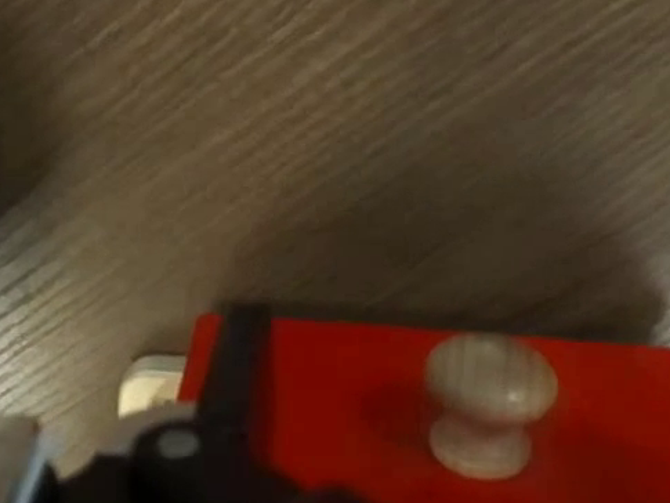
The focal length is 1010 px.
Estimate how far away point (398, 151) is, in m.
0.22
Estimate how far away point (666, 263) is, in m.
0.23
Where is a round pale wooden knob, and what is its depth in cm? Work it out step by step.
Pixel: (475, 426)
Edges: (444, 406), (550, 406)
Size in pixels = 550 - 444 = 106 px
Real size: about 1.9 cm
Depth = focal length * real size / size in pixels = 1010 * 1.9 / 106 = 18.1 cm
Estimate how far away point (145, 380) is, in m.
0.24
